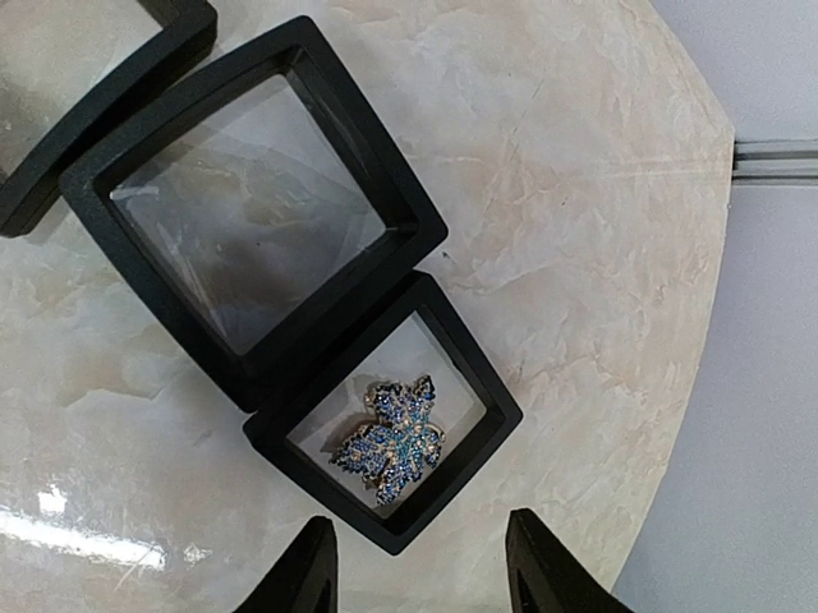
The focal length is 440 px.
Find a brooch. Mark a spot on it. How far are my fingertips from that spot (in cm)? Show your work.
Where the fingertips would meet: pixel (417, 531), depth ≈ 9.3 cm
Brooch: pixel (389, 441), depth ≈ 13.2 cm
Ahead = object depth − fingertip depth = 13.2 − 9.3 = 3.9 cm
Right of the fingertips ≈ -0.8 cm
Down from the fingertips ≈ -1.1 cm
Straight-line distance = √(ahead² + right² + down²) = √(3.9² + (-0.8)² + (-1.1)²) = 4.1 cm
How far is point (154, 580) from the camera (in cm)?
10.1
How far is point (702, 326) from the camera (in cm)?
24.8
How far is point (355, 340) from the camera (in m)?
0.116
